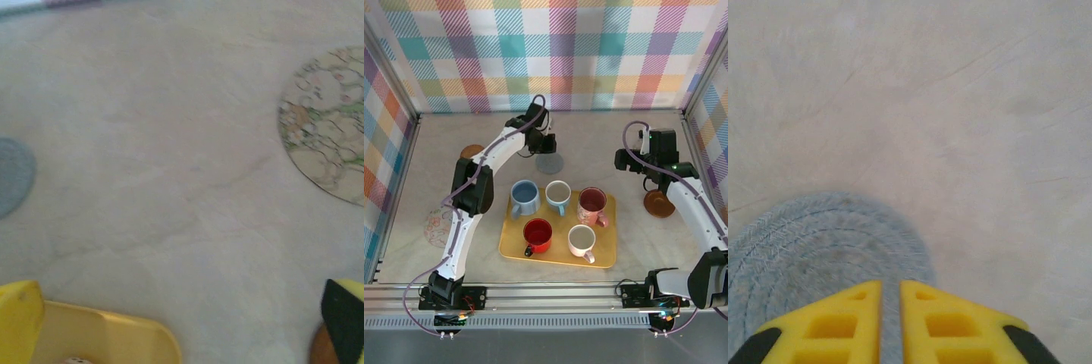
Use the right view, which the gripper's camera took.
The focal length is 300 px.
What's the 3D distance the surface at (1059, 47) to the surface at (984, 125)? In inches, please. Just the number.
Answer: 3.3
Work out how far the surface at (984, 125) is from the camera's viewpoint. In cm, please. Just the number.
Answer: 18.0
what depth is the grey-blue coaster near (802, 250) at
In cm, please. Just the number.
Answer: 12.9
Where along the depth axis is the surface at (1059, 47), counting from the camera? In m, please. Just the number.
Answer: 0.207
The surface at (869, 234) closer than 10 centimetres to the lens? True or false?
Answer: false
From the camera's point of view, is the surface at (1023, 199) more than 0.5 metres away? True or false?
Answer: false
